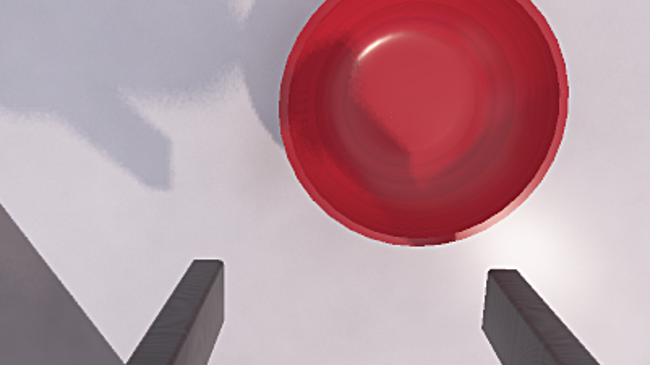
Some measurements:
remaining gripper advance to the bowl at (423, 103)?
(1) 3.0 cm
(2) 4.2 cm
2

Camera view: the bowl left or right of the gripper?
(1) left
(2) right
2

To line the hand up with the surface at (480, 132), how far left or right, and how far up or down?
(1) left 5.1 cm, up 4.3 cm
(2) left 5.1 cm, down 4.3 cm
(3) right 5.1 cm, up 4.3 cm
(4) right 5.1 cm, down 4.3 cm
3

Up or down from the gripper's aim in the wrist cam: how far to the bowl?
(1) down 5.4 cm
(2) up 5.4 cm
2

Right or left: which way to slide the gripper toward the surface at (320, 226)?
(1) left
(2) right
1

